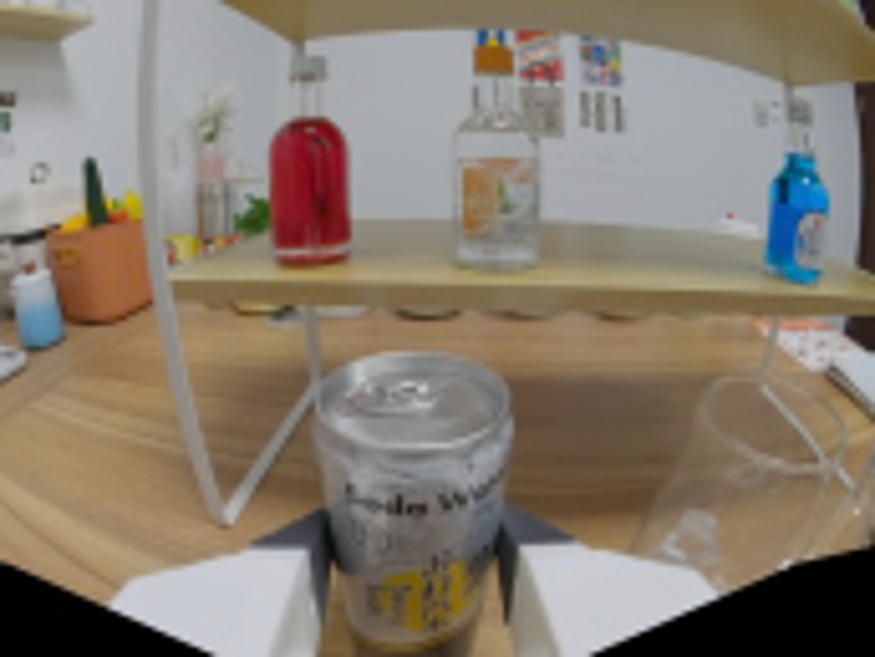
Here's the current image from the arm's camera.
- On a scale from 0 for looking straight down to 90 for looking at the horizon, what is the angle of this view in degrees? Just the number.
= 69
